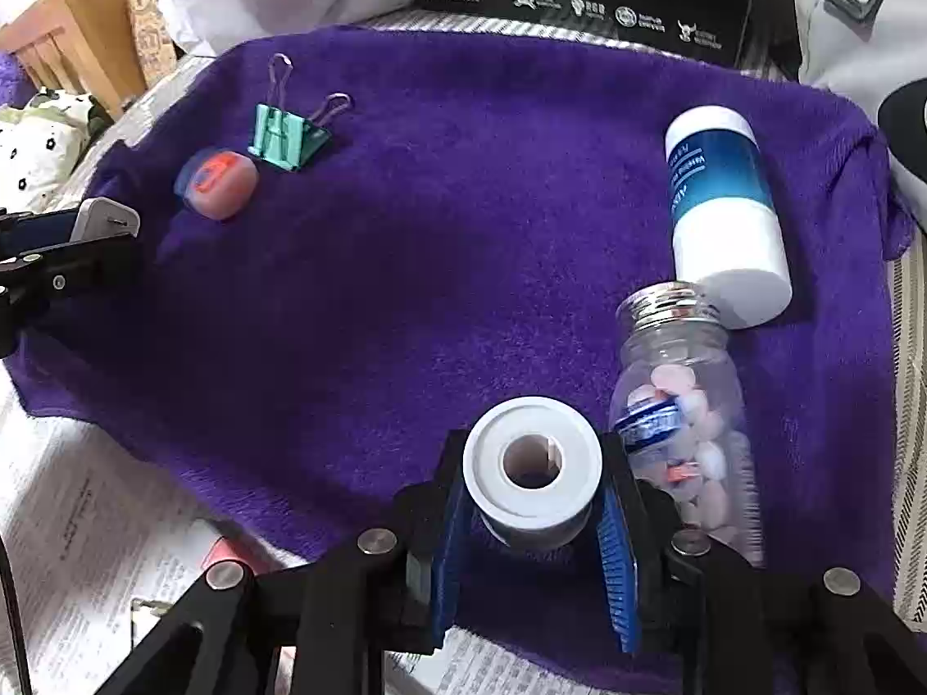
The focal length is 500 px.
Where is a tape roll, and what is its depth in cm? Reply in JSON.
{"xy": [530, 454], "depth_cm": 10.5}
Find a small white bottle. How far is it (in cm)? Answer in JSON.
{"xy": [726, 224], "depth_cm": 13.7}
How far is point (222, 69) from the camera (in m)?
0.223
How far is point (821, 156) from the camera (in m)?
0.167
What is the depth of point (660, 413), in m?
0.114
